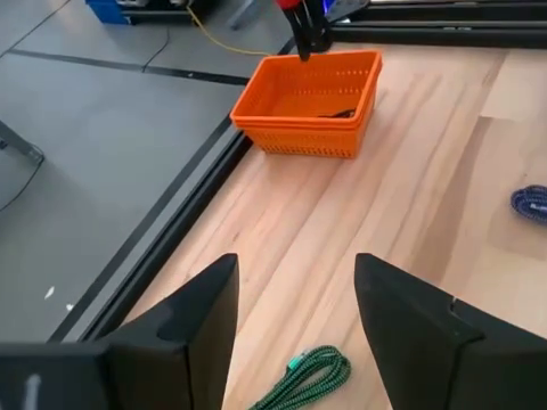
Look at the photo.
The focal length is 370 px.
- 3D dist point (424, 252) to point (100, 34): 3798 mm
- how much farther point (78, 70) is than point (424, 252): 2697 mm
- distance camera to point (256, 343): 339 mm
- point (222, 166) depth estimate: 473 mm
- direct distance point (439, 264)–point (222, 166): 277 mm
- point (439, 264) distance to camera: 328 mm
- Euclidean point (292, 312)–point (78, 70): 3388 mm
